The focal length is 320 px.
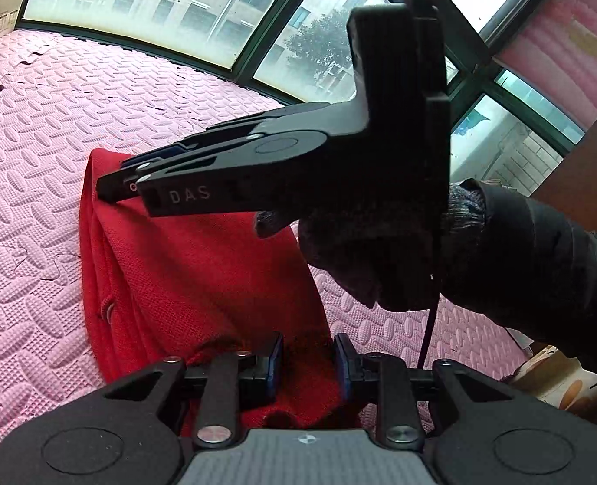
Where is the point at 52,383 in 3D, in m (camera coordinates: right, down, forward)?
(-0.125, 0.068, 0.115)

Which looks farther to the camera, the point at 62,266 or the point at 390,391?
the point at 62,266

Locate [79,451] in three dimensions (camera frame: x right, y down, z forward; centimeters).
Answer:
(-4.6, 4.1, 4.4)

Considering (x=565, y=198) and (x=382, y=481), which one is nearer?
(x=382, y=481)

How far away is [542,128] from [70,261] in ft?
3.360

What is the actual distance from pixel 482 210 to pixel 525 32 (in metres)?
1.025

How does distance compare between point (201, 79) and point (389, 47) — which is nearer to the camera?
point (389, 47)

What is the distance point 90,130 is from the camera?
0.908 ft

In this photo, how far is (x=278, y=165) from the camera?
110 mm

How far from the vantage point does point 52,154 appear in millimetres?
224

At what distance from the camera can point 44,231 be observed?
173 millimetres

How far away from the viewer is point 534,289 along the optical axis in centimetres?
16.5

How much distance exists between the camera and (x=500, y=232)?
163 millimetres

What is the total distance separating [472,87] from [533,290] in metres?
0.960

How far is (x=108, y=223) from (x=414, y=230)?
0.516 feet

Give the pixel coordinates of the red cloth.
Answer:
(202, 280)

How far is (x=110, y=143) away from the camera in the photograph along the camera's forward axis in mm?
281

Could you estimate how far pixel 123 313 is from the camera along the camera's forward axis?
13.6 cm
